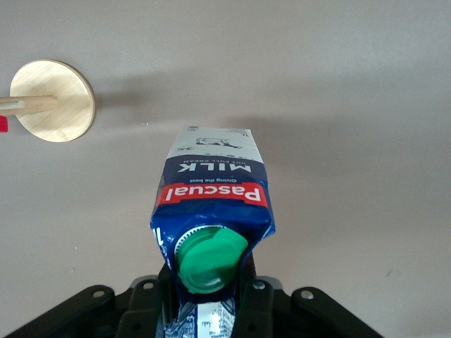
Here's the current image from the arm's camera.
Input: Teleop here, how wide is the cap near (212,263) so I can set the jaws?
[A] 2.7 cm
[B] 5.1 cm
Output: A
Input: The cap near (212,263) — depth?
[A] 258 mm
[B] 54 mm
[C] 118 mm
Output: C
